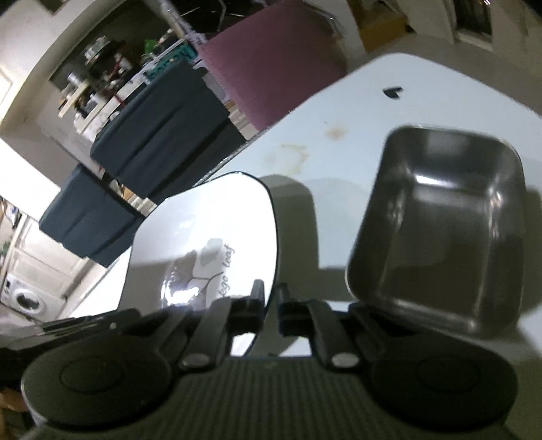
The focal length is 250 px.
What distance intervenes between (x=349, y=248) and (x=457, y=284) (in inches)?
3.28

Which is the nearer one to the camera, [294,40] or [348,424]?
[348,424]

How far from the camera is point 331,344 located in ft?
0.206

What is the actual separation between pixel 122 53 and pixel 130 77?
22.7 centimetres

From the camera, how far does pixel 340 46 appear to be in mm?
1599

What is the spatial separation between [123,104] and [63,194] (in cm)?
119.8

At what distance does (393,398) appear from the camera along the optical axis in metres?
0.039

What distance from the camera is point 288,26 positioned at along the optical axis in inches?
47.49

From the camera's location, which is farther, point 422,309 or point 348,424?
point 422,309

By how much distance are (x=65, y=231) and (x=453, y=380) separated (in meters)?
1.013

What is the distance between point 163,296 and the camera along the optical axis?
0.206 m

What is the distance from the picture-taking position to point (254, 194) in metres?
0.172

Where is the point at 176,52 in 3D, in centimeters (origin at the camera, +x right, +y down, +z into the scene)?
(-60.5, -116.1, 126.1)

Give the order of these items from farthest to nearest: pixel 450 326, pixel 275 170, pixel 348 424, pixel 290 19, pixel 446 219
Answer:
pixel 290 19
pixel 275 170
pixel 446 219
pixel 450 326
pixel 348 424

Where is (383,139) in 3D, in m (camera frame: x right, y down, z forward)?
(0.106, -0.084, 0.206)

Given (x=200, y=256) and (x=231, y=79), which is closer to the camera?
(x=200, y=256)

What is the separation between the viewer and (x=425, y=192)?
0.161 m

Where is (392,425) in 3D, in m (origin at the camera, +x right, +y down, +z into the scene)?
(0.023, 0.037, 0.032)

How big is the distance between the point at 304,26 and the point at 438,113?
1618mm

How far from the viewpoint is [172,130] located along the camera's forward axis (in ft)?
2.176

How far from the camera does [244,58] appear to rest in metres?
1.244

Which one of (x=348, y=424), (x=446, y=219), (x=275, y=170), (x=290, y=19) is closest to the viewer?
(x=348, y=424)

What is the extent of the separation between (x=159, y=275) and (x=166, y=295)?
2.2 cm
